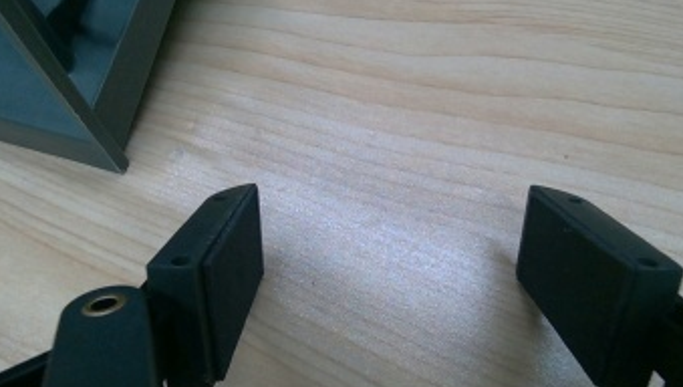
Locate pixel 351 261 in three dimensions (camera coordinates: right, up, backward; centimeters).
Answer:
(0.3, -1.6, -10.6)

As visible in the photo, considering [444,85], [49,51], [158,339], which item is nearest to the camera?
[158,339]

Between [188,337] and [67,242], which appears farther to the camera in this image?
[67,242]

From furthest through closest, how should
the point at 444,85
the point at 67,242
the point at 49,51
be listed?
the point at 444,85 → the point at 67,242 → the point at 49,51

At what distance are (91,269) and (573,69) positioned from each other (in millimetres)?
148

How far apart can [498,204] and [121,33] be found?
104 mm

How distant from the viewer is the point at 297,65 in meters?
0.139

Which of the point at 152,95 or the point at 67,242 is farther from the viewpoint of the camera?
the point at 152,95

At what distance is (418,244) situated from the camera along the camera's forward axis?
0.107 meters

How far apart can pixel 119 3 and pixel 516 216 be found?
0.375 ft

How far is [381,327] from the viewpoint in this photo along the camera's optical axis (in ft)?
0.318

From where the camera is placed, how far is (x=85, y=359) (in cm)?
5.2

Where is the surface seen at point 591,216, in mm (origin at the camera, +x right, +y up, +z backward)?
(44, -4, -75)

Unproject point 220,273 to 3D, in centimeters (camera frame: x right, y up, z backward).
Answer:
(-1.9, -1.3, -7.0)

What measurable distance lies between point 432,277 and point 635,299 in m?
0.047

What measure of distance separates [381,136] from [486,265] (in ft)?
0.150

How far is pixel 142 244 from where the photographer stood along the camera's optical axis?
109mm

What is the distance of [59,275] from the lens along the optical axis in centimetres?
10.6

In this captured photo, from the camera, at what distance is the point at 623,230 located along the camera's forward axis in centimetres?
7.0

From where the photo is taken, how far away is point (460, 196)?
0.114 m

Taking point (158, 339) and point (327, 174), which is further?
point (327, 174)

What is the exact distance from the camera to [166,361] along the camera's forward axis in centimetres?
6.5

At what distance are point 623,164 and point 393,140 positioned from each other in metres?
0.063
